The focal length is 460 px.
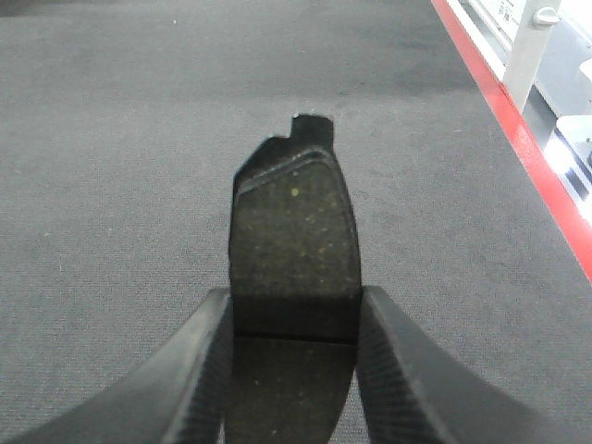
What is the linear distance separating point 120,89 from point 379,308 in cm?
61.2

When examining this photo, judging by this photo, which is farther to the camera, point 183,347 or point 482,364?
point 482,364

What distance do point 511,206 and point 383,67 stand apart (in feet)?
1.025

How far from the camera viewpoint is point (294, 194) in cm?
11.7

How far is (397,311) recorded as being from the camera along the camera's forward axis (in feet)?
0.356

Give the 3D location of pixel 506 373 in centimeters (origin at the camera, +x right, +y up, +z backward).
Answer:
(14.8, -11.7, -32.5)

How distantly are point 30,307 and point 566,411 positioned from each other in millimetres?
398

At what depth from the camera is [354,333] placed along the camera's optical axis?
0.121 m

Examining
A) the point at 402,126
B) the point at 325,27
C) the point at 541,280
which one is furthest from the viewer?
the point at 325,27

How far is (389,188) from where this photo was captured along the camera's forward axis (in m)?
0.474

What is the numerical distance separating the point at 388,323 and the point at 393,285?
0.290 meters

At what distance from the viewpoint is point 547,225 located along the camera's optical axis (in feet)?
1.413

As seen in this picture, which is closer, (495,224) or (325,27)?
(495,224)

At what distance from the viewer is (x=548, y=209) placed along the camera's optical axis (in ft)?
1.464

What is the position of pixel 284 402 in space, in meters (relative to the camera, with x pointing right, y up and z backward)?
(-0.003, -0.053, -0.124)

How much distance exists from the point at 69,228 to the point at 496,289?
0.382 meters

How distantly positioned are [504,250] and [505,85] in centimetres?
31.8

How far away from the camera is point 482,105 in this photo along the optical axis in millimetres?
588

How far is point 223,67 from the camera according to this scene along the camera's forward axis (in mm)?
680

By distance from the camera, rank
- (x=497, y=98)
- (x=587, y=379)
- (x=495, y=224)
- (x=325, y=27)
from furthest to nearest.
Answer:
(x=325, y=27) → (x=497, y=98) → (x=495, y=224) → (x=587, y=379)

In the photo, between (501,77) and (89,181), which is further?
(501,77)

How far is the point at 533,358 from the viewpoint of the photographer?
0.333 metres

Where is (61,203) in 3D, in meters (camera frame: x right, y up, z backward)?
(-0.232, 0.003, -0.462)
